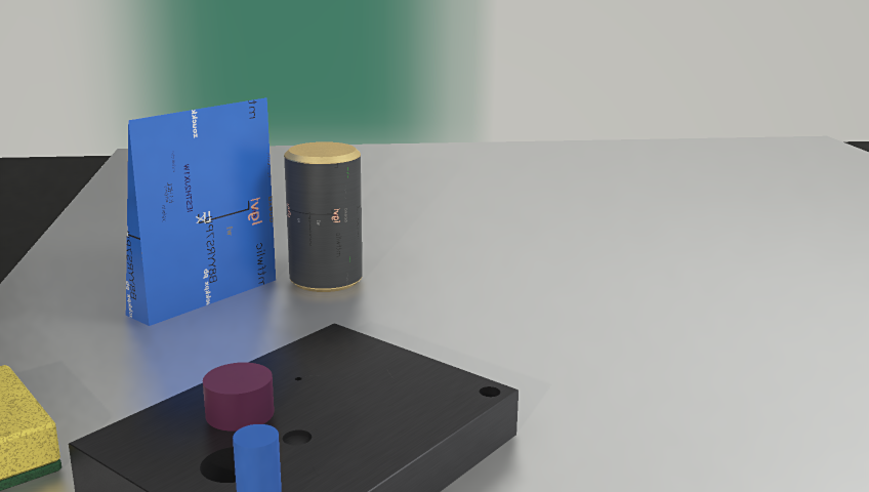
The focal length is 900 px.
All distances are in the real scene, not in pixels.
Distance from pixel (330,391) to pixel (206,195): 25.5 cm
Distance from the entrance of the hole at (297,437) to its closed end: 0.3 cm
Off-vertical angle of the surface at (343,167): 0°
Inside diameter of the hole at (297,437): 1.6 cm
